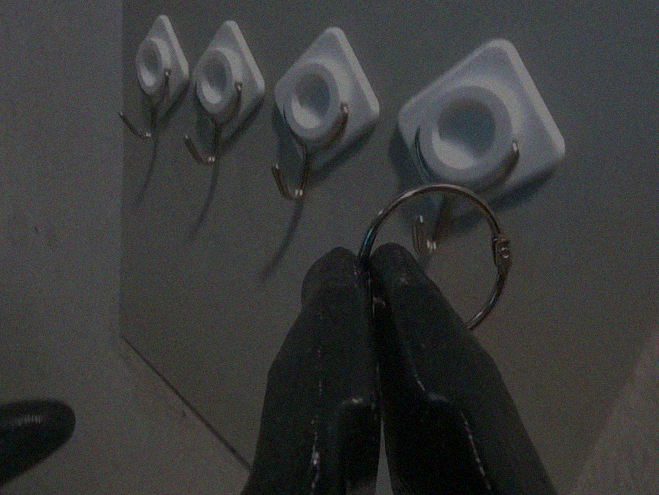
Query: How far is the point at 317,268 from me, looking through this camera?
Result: around 0.090 metres
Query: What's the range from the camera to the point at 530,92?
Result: around 0.109 metres
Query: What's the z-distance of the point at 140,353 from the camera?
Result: around 0.282 metres
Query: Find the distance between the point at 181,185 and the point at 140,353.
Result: around 0.128 metres
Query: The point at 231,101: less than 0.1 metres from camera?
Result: no
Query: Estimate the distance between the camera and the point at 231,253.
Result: around 0.207 metres
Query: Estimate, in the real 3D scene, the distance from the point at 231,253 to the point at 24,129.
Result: around 0.305 metres
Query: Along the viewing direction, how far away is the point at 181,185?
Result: around 0.228 metres
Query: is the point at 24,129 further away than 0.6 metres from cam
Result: no
